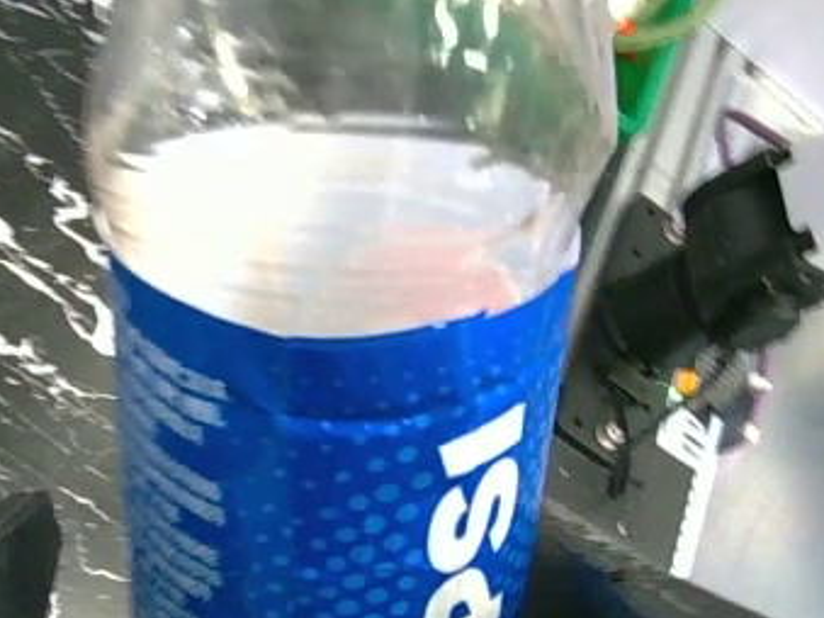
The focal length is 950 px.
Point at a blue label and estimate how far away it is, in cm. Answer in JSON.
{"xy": [331, 495], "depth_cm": 9.1}
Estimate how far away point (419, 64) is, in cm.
8.0
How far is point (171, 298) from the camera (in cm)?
8.8
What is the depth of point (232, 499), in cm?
9.5
